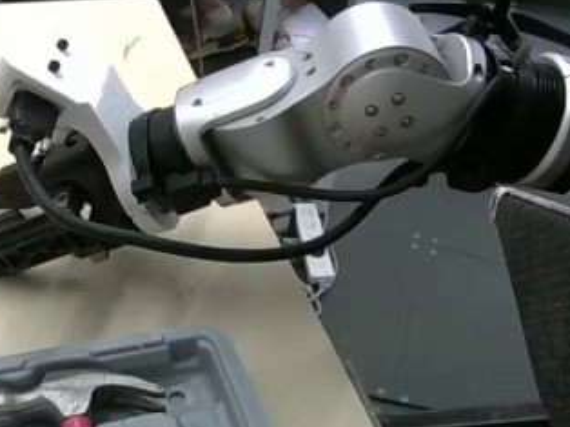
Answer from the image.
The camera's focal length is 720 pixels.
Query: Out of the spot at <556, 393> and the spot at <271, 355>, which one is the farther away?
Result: The spot at <271, 355>
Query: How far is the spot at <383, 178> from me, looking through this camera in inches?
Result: Around 14.2 in
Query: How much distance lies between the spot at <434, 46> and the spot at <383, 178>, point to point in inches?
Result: Around 2.6 in
